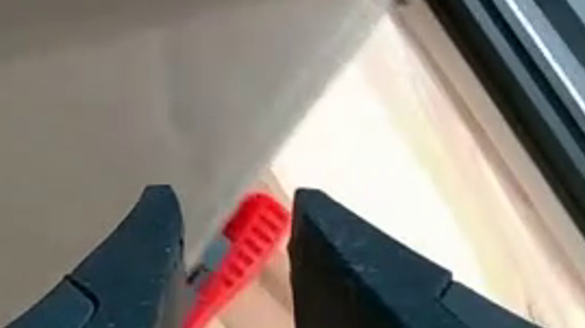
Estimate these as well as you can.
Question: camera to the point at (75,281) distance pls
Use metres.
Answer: 0.072

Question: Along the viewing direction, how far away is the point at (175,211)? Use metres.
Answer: 0.093

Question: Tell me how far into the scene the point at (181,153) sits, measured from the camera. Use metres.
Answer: 0.147

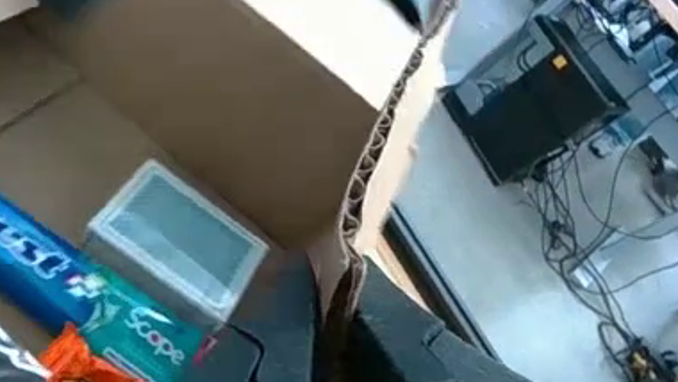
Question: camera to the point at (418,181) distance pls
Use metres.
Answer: 2.197

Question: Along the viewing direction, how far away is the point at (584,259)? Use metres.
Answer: 2.520

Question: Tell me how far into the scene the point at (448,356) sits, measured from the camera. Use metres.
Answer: 0.069

